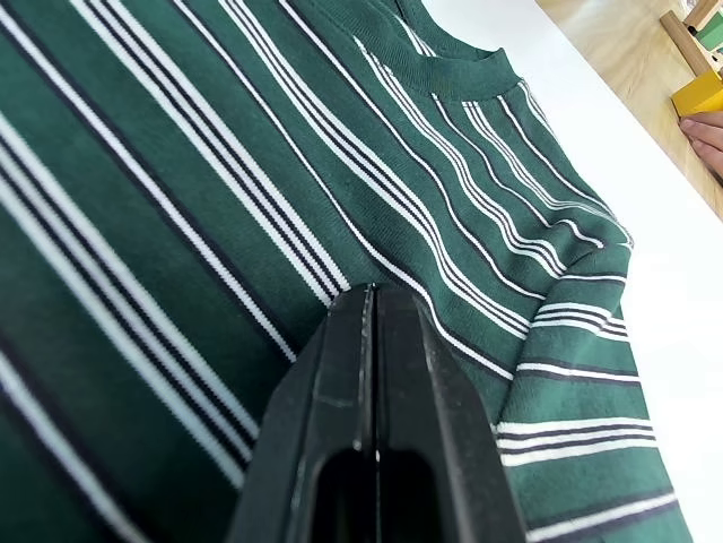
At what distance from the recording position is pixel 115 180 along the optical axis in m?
0.079

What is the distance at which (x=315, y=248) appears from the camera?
0.095 metres

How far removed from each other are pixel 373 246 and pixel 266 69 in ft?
0.215

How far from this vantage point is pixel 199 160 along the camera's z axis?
0.284 feet

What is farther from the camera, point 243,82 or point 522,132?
point 522,132

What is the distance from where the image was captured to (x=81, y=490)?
0.071 meters

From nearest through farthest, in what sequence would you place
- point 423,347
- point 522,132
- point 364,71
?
point 423,347, point 364,71, point 522,132

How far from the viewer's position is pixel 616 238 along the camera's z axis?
15.0 centimetres

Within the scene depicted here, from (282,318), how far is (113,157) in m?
0.054

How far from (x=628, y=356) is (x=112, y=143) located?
16.9 cm

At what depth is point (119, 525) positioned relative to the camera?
72mm

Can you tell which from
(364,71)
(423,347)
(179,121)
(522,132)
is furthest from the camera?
(522,132)

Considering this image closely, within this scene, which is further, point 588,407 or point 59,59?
point 588,407

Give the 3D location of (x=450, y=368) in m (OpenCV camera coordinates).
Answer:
(0.016, 0.014, 0.062)

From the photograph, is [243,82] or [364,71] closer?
[243,82]

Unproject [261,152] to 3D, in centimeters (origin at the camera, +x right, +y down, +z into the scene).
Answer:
(-2.7, -3.8, 9.5)

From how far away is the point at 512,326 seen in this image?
11.9 centimetres

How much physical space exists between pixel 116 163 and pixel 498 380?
118 millimetres

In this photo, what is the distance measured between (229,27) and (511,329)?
0.134m

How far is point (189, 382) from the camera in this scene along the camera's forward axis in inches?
2.90

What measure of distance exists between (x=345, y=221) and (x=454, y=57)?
0.132 meters

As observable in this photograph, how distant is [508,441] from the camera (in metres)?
0.096

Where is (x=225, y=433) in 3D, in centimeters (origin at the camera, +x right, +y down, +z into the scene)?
(-2.9, 3.1, 7.4)
